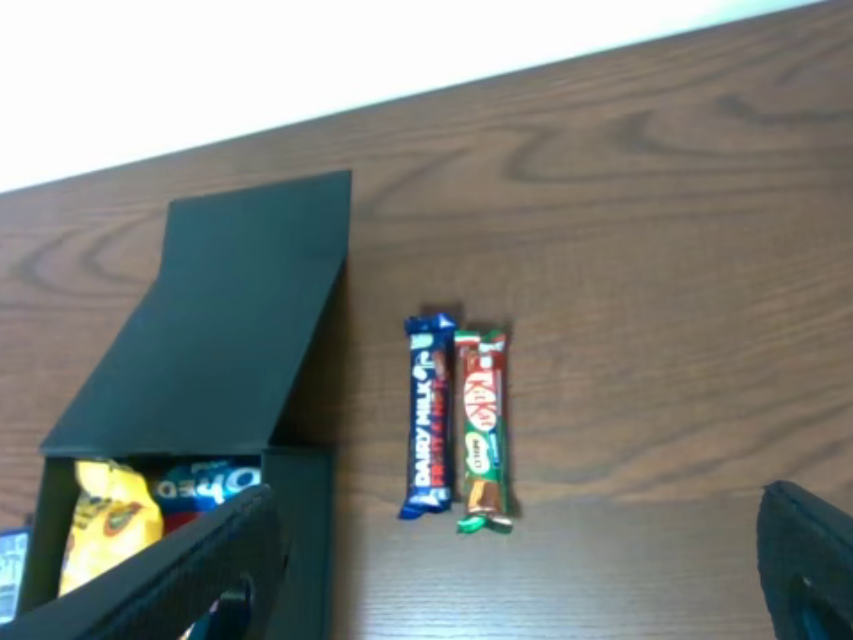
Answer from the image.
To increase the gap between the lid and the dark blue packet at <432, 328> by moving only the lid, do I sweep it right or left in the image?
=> Left.
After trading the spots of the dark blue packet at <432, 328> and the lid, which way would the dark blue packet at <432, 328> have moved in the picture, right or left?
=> Left.
